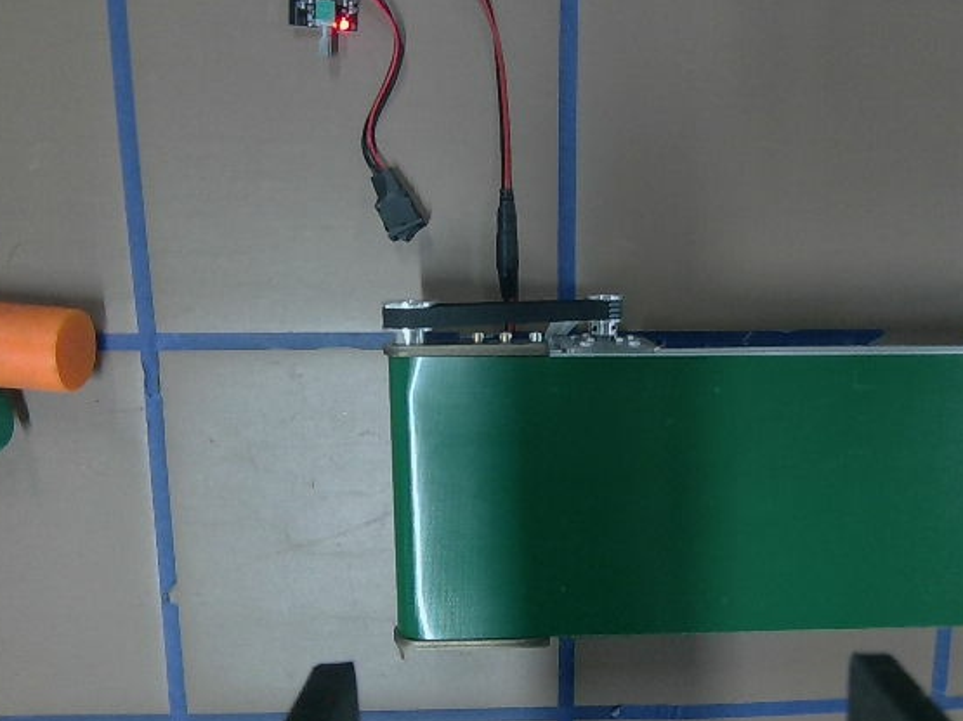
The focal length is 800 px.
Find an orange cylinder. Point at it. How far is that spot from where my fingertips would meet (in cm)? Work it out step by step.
Where the fingertips would meet: pixel (596, 676), depth ≈ 16.0 cm
Orange cylinder: pixel (30, 349), depth ≈ 41.6 cm
Ahead = object depth - fingertip depth = 41.6 - 16.0 = 25.6 cm
Right of the fingertips ≈ -27.3 cm
Down from the fingertips ≈ -7.8 cm
Total distance = √(ahead² + right² + down²) = √(25.6² + (-27.3)² + (-7.8)²) = 38.2 cm
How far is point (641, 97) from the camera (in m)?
0.446
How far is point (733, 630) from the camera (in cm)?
42.6
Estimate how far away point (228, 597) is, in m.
0.489
